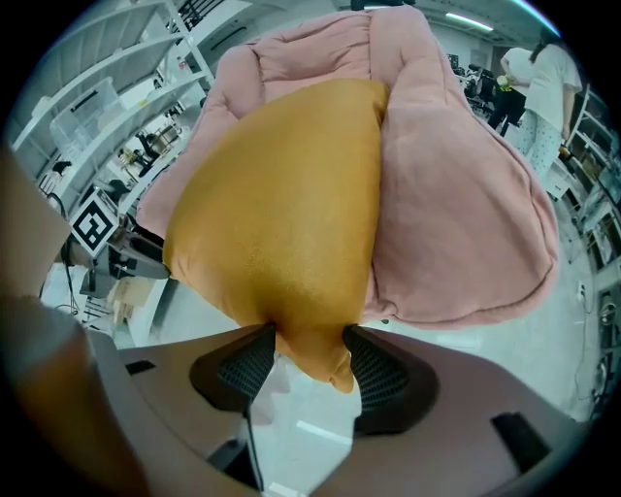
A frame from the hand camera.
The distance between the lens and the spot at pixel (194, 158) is 0.264 metres.
